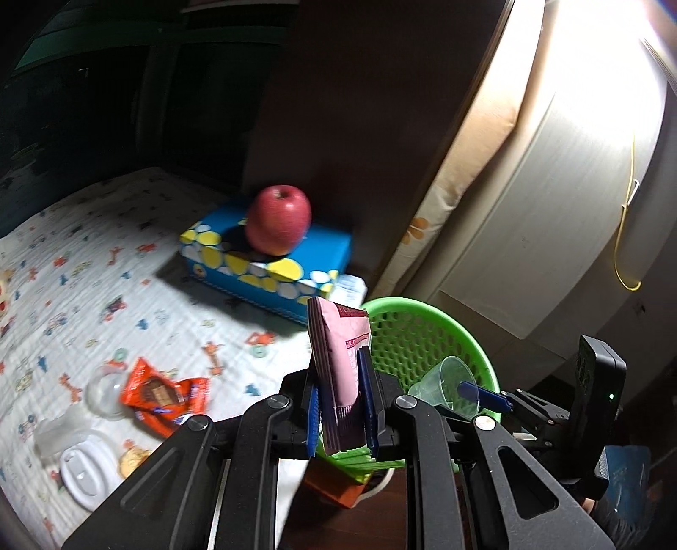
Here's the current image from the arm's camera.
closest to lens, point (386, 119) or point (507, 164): Point (386, 119)
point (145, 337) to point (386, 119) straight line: 44.9 cm
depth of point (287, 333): 35.3 cm
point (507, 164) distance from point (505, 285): 32.9 cm
